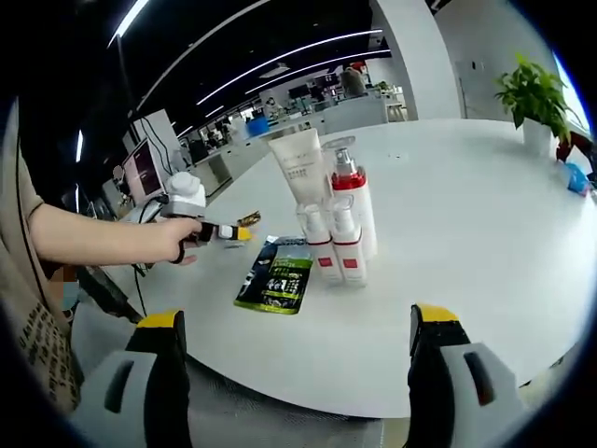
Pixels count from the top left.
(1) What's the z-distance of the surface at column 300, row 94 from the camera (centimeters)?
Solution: 446.3 cm
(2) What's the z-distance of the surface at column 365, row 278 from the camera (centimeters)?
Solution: 22.4 cm
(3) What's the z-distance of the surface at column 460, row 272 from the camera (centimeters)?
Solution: 18.2 cm
